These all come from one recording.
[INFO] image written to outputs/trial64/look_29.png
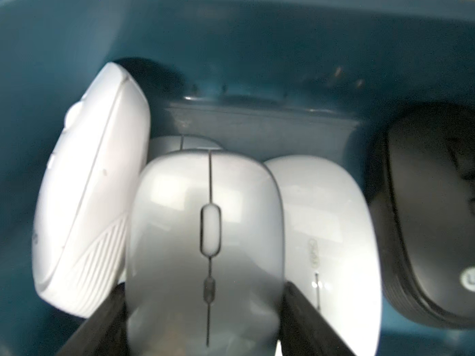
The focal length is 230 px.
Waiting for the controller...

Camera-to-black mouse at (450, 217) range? roughly 0.116 metres
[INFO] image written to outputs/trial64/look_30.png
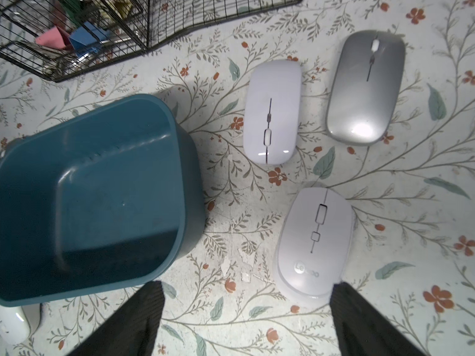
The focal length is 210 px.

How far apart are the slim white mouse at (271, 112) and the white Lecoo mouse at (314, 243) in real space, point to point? roughly 0.124 metres
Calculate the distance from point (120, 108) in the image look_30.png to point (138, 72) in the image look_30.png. roughly 0.124 metres
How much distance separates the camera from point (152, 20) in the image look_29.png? roughly 0.068 metres
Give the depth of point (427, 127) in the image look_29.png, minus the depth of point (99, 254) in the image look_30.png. -0.154 metres
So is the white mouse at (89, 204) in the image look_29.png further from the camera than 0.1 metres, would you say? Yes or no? no
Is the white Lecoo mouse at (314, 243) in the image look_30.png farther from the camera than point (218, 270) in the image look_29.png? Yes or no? yes
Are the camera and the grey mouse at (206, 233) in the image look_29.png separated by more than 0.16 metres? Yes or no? no
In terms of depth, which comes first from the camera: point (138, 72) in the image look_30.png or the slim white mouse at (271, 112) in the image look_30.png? the slim white mouse at (271, 112) in the image look_30.png
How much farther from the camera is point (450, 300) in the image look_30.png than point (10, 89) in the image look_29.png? 0.096 metres
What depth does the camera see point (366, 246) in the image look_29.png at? roughly 0.110 metres
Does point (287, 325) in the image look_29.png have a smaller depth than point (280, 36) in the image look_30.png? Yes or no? yes
